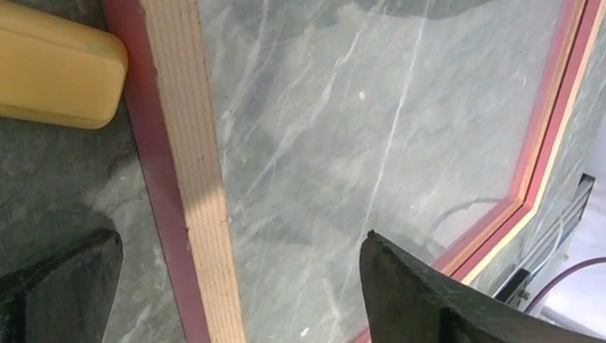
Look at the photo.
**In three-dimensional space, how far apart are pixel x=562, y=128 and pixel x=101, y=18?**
About 38.4 centimeters.

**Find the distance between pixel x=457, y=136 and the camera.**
About 30.8 centimeters.

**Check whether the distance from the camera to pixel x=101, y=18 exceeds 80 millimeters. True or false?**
True.

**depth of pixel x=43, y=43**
About 9.4 centimeters.

